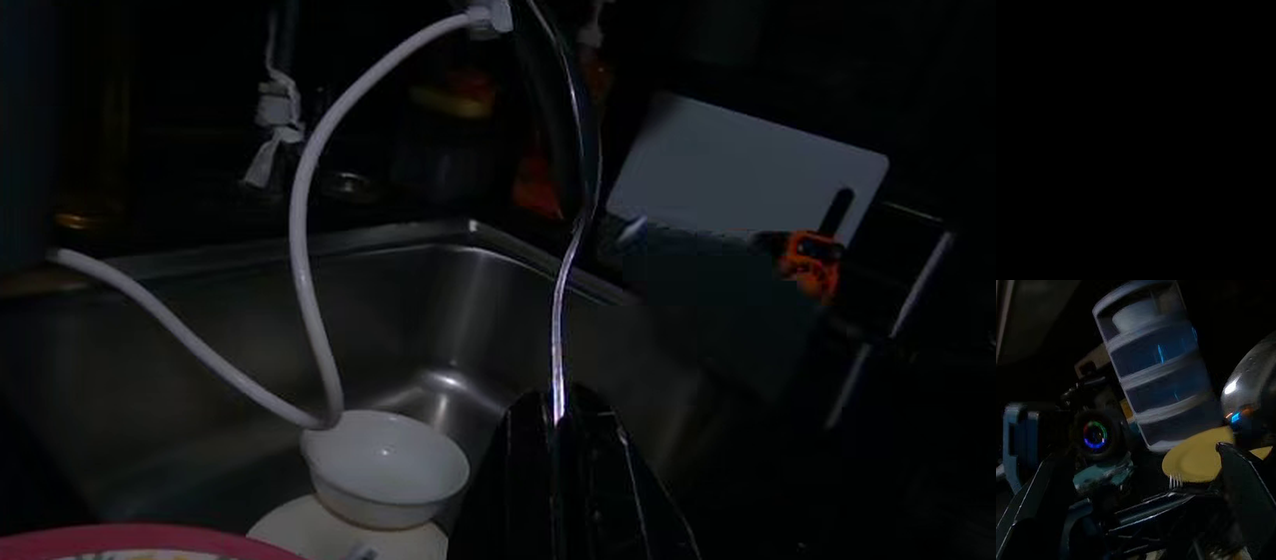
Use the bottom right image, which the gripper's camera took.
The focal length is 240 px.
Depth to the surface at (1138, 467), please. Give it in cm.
57.1 cm

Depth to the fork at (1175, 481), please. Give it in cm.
40.6 cm

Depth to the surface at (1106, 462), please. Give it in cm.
67.5 cm

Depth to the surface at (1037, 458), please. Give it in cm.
15.0 cm

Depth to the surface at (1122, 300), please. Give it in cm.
54.9 cm

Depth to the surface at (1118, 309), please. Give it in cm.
56.4 cm

